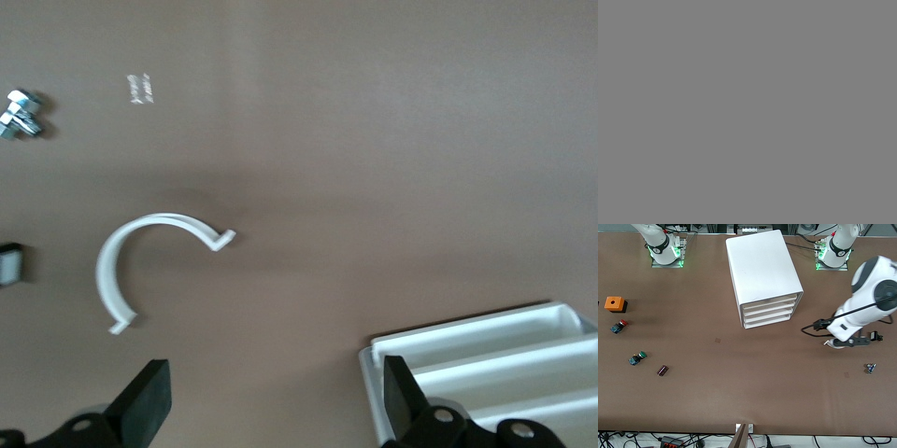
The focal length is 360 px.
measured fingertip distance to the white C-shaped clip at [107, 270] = 36 centimetres
